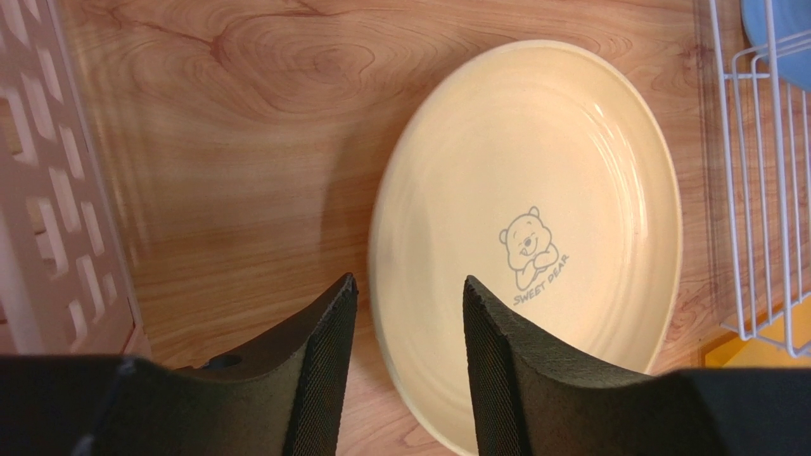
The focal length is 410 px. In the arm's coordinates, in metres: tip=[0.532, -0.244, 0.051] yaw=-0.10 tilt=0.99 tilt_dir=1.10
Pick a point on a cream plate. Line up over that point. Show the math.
Cream plate: pixel (533, 237)
Where the gripper would land: (383, 278)
Gap right in the picture ≈ 0.091 m
Gap up in the picture ≈ 0.018 m
Picture right, in the arm's axes = (cos(yaw), sin(yaw)) = (cos(-0.10), sin(-0.10)) = (0.995, -0.100)
Picture up, in the arm's axes = (-sin(yaw), cos(yaw)) = (0.100, 0.995)
Move = gap right × picture right + gap up × picture up = 0.091 × (0.995, -0.100) + 0.018 × (0.100, 0.995) = (0.092, 0.009) m
Target = tip + move = (0.532, -0.244) + (0.092, 0.009) = (0.624, -0.235) m
Distance to move = √(0.092² + 0.009²) = 0.092 m
Lined up before the move (within 0.02 m)? 0.092 ≥ 0.02, so no
